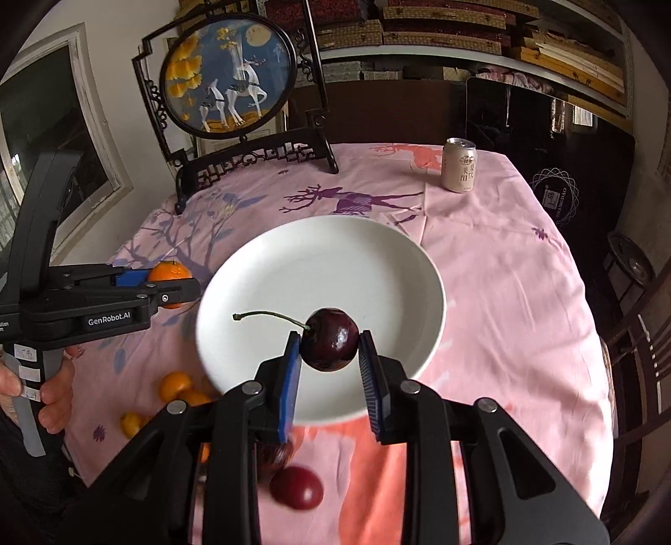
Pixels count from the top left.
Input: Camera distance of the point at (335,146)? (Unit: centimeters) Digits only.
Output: 63.6
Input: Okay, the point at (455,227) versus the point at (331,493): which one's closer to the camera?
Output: point at (331,493)
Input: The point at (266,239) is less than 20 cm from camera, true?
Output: No.
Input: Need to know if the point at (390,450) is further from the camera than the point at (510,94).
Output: No.
